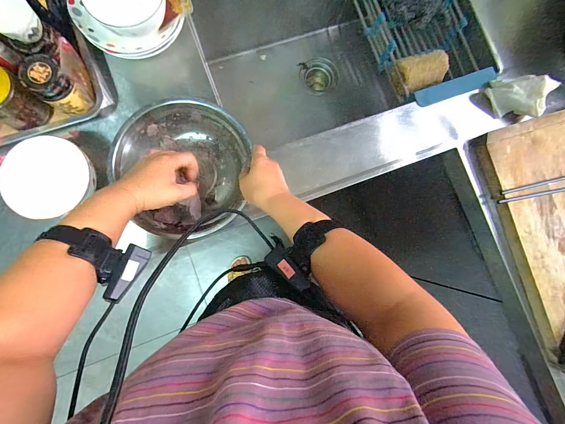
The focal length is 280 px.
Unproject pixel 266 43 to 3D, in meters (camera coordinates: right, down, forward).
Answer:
(-0.047, -0.484, 0.803)

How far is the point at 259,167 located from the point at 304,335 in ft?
0.846

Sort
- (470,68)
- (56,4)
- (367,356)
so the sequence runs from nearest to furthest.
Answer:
(367,356) < (56,4) < (470,68)

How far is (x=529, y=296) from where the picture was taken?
0.573 metres

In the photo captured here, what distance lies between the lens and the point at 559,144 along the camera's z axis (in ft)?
1.893

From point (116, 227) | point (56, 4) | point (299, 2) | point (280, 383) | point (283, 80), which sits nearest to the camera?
point (280, 383)

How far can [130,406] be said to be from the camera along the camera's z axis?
18.0cm

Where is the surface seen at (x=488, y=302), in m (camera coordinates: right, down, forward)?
(0.499, 0.218, 0.681)

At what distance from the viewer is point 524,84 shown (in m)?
0.564

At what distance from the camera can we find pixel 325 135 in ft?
1.844

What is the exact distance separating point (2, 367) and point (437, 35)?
3.033ft

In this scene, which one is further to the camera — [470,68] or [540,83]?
[470,68]

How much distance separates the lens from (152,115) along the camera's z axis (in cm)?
48.6

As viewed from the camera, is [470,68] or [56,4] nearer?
[56,4]

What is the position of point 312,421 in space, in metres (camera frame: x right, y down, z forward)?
(0.018, 0.127, 0.172)

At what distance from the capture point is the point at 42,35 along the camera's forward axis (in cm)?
44.4

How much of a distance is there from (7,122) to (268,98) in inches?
23.00

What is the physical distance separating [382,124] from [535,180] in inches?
13.04

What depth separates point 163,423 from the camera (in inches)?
6.78

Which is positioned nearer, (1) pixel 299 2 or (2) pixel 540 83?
(2) pixel 540 83

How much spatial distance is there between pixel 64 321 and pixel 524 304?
2.562 feet

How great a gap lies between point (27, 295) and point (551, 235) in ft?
2.726

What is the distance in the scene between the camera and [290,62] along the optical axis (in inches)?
31.97
